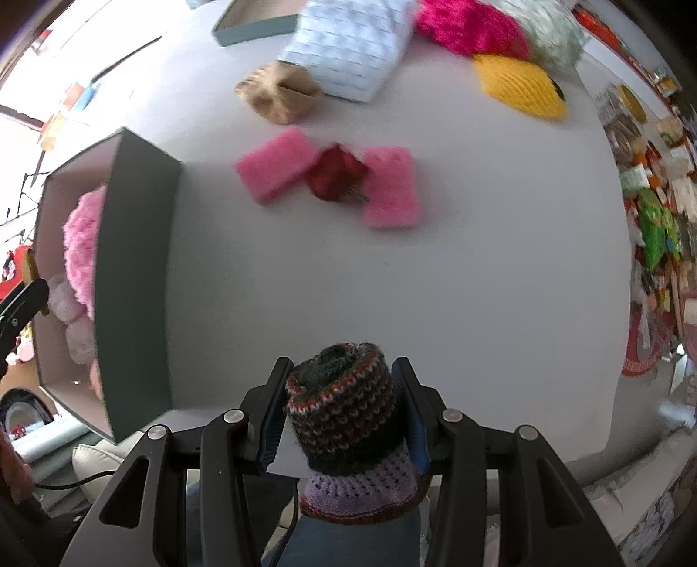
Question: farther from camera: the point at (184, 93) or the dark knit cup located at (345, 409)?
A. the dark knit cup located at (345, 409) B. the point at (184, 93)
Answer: B. the point at (184, 93)

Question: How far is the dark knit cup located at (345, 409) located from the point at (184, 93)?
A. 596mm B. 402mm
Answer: B. 402mm

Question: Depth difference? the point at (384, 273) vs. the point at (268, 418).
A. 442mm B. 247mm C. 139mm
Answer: C. 139mm

